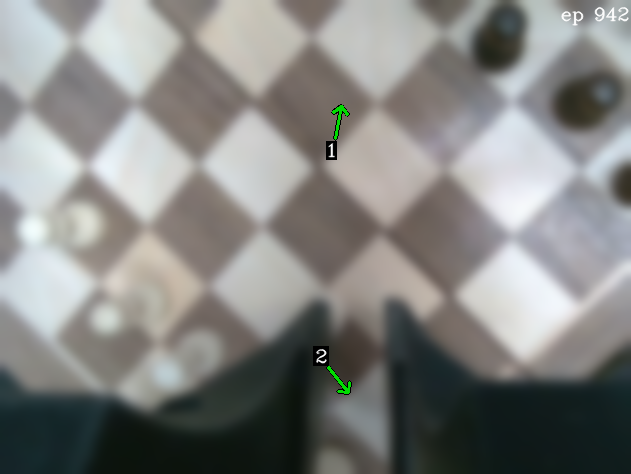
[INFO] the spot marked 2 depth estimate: 178 millimetres
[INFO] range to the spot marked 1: 169 millimetres
